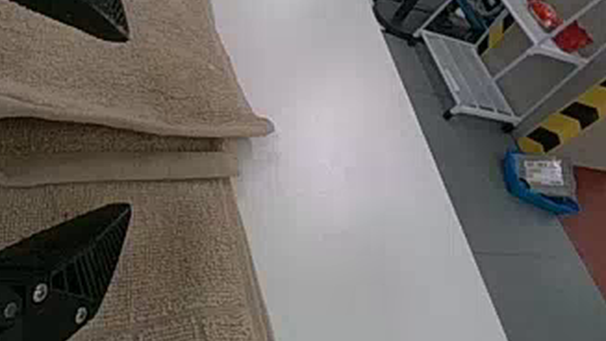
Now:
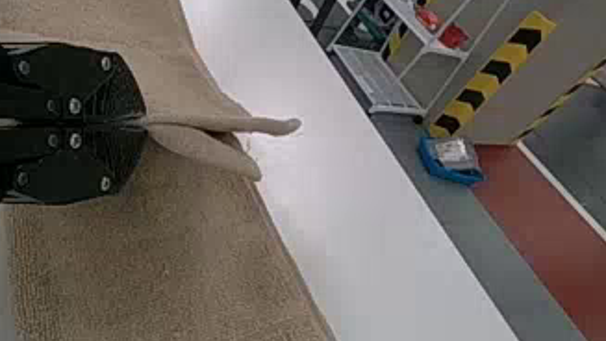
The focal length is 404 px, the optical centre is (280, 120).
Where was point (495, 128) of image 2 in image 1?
[604, 152]
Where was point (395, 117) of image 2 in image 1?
[481, 122]
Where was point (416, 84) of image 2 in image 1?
[513, 88]
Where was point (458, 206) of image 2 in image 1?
[538, 237]
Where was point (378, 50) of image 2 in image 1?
[474, 43]
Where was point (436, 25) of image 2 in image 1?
[553, 21]
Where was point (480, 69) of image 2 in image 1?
[601, 81]
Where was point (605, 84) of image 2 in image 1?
out of view
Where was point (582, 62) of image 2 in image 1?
out of view
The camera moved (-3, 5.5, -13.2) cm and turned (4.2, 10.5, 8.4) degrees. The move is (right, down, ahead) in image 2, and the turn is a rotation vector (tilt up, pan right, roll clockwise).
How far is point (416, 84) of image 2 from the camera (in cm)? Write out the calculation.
In image 1: (513, 88)
Lens distortion: small
With the camera's turn undone = (513, 88) rotated by (-4.2, -10.5, -8.4) degrees = (418, 93)
Parallax in y = 93 - 84 = 9 px, too small to triangulate
Depth by eye ~ 237.2 cm
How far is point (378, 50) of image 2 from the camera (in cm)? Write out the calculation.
In image 1: (474, 43)
Lens distortion: small
With the camera's turn undone = (474, 43) rotated by (-4.2, -10.5, -8.4) degrees = (378, 57)
Parallax in y = 57 - 50 = 7 px, too small to triangulate
Depth by eye ~ 271.9 cm
